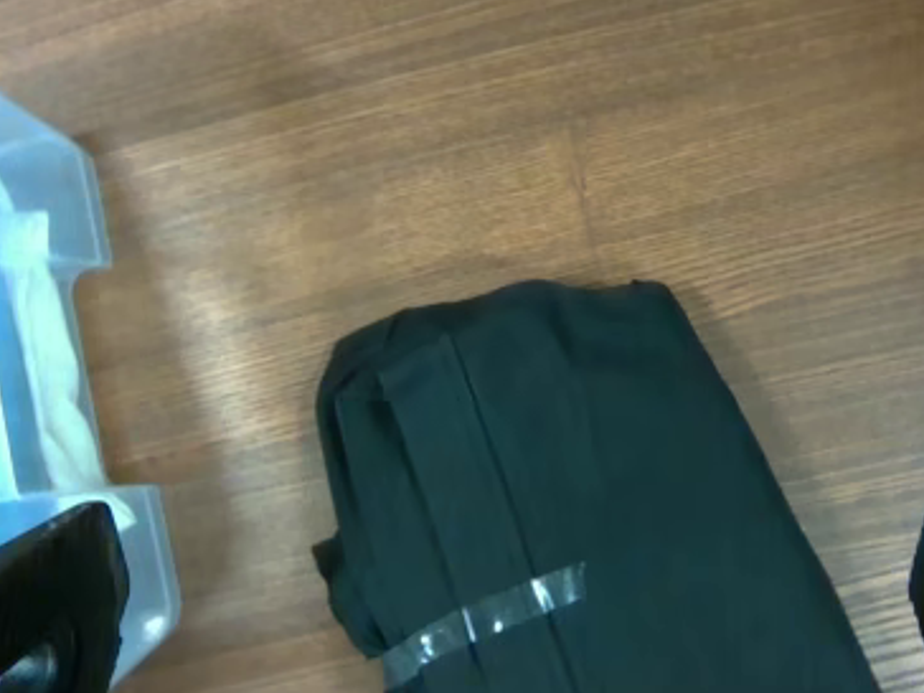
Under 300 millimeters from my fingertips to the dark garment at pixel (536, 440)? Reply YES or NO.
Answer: YES.
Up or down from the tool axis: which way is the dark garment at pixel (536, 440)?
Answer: Down.
